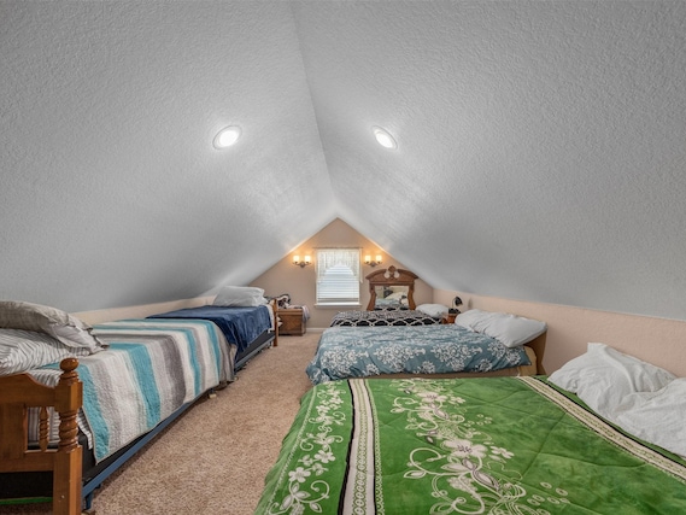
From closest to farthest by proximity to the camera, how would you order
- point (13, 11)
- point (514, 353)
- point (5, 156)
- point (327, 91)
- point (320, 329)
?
point (13, 11)
point (5, 156)
point (327, 91)
point (514, 353)
point (320, 329)

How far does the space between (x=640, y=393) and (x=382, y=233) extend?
3.65 meters

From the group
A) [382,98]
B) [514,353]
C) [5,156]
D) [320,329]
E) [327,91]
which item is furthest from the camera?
[320,329]

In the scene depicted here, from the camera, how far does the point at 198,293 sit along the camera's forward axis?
5.03 meters

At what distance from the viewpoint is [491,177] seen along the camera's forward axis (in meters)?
1.82

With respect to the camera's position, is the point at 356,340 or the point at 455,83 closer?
the point at 455,83

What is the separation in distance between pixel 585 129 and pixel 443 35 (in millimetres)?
589

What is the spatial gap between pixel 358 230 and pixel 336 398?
496 cm

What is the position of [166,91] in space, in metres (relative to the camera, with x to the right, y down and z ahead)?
(-0.85, -0.80, 1.60)

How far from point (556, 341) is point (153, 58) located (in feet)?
9.96

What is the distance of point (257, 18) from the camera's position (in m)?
1.51

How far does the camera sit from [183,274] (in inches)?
151

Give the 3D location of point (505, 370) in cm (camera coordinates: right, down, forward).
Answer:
(124, 87, 261)

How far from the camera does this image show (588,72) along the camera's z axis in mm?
1003

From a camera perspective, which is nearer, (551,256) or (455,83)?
(455,83)

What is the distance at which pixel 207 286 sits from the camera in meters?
4.97

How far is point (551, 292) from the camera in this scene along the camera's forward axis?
2.48 metres

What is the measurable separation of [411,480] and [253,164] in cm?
251

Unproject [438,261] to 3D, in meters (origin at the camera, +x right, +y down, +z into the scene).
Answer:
(1.15, 0.04, 4.10)

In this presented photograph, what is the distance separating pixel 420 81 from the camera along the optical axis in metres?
1.49

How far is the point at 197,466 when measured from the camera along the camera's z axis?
6.35 ft

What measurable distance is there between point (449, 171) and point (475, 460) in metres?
1.54

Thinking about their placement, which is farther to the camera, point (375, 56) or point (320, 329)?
point (320, 329)
